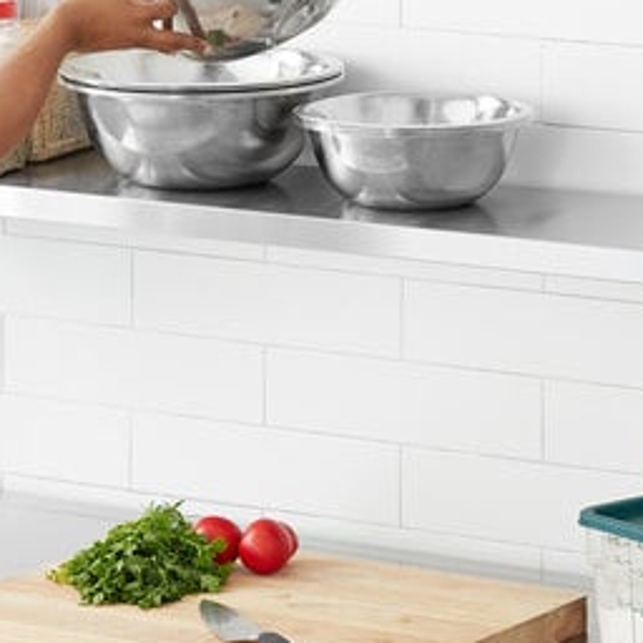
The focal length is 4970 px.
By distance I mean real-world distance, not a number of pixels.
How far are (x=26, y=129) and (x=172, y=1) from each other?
244mm

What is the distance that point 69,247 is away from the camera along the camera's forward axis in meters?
5.94

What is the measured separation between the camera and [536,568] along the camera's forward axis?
18.3 ft

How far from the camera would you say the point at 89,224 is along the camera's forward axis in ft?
17.6

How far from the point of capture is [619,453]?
17.9 feet

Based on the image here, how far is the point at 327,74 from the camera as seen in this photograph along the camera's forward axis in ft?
17.6

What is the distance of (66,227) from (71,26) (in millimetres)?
1186

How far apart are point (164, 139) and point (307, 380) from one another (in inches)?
22.3

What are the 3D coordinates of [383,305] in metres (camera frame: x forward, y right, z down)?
(5.63, 0.07, -0.02)

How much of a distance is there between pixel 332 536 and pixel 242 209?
2.22 feet

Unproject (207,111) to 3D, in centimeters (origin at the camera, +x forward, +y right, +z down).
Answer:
(521, -12, -22)

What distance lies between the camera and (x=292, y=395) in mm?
5740

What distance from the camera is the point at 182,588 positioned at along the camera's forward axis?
5.13m

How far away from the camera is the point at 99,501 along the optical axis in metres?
5.99

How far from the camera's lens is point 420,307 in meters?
5.59

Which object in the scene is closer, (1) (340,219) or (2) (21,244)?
(1) (340,219)

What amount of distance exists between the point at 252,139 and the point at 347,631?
601 millimetres

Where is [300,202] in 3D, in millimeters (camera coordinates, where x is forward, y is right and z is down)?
(5250, -23, -126)

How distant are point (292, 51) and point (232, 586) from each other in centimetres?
66

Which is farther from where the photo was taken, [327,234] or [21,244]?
[21,244]
